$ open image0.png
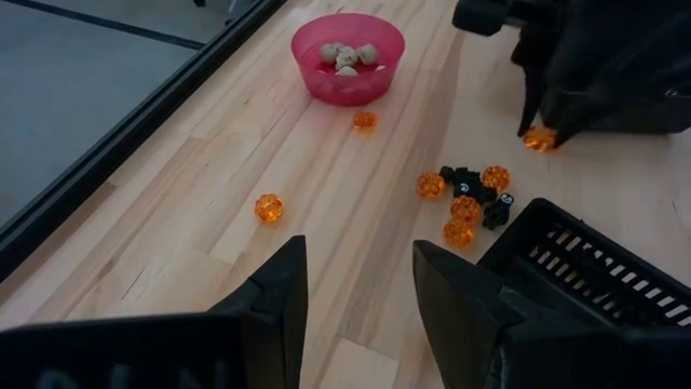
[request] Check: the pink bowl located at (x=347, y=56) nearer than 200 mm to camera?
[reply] Nope.
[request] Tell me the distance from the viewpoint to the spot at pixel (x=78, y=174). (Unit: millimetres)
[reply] The spot at pixel (x=78, y=174) sits about 298 mm away.
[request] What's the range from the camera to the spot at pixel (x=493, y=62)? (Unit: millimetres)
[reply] It's 412 mm away.
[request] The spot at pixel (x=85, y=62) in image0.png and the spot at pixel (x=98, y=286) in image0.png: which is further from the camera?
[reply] That's the spot at pixel (x=85, y=62) in image0.png.
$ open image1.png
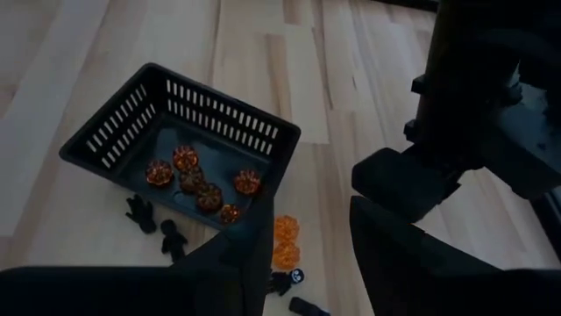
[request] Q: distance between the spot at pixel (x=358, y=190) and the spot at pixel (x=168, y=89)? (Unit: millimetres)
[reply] Roughly 196 mm in a straight line.
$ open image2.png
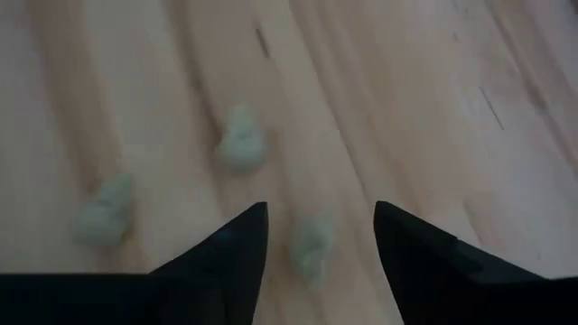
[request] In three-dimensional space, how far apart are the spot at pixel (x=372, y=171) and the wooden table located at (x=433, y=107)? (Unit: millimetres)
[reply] roughly 50 mm
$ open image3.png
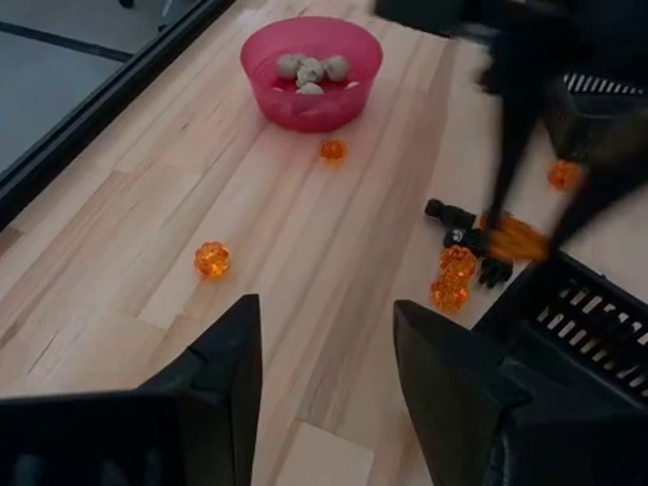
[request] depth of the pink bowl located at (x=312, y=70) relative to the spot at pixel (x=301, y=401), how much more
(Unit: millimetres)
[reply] The pink bowl located at (x=312, y=70) is 148 mm farther back.
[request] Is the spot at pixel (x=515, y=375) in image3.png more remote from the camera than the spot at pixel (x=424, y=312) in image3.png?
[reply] Nope.
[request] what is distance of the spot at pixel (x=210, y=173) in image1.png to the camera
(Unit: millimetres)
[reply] The camera is 273 mm from the spot at pixel (x=210, y=173) in image1.png.
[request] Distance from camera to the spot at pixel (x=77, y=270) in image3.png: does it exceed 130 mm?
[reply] Yep.
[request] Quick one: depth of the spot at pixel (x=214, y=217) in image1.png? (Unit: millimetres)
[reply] Estimated at 252 mm.
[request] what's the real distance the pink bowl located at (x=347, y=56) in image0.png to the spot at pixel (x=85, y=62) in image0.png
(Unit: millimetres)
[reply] It's about 2107 mm.
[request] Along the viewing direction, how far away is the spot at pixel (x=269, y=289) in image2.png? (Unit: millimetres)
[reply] The camera is 141 mm from the spot at pixel (x=269, y=289) in image2.png.
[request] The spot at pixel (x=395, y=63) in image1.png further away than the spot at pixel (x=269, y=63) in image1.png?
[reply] Yep.
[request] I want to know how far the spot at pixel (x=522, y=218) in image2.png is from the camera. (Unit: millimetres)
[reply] I'd estimate 152 mm.
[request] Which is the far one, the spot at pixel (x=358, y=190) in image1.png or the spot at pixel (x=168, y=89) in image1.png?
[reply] The spot at pixel (x=168, y=89) in image1.png is more distant.
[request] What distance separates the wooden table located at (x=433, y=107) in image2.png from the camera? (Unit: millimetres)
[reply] It's roughly 161 mm from the lens.
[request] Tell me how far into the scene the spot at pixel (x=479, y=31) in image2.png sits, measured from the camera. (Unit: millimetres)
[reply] Roughly 170 mm from the viewpoint.
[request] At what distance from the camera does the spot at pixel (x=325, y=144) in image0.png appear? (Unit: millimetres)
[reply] Roughly 339 mm from the viewpoint.
